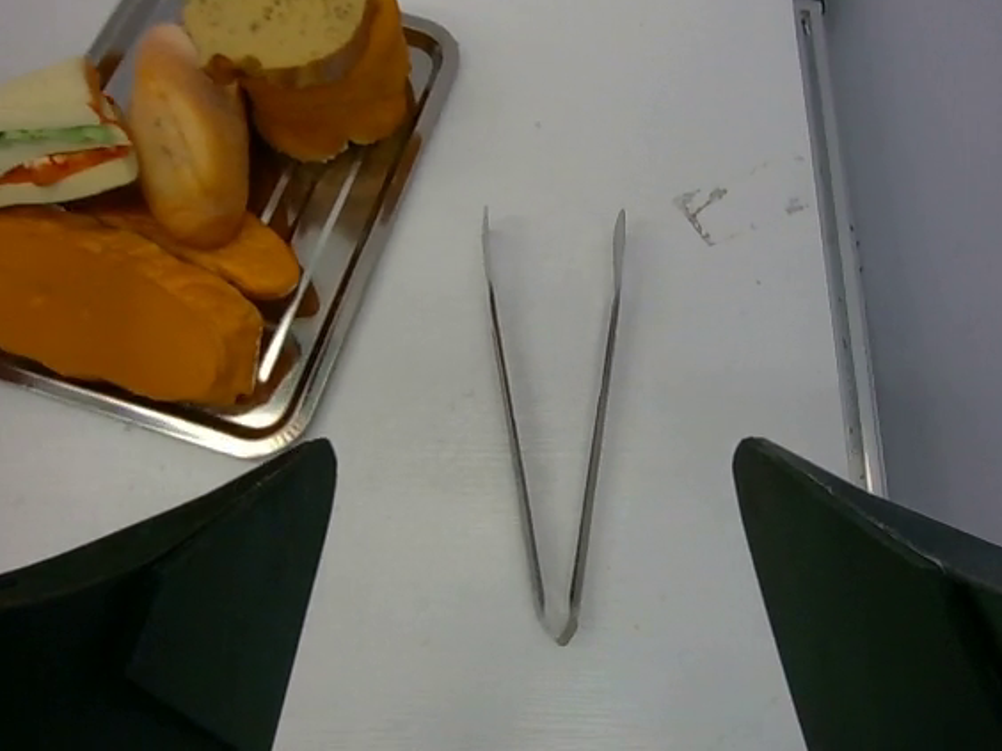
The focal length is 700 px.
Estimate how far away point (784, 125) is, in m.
0.534
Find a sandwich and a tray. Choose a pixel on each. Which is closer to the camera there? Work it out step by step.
Sandwich: pixel (41, 137), depth ~ 34.8 cm
Tray: pixel (334, 208), depth ~ 48.5 cm
Depths: 34.8 < 48.5
Answer: sandwich
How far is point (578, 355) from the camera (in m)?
0.463
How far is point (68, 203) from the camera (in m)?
0.419
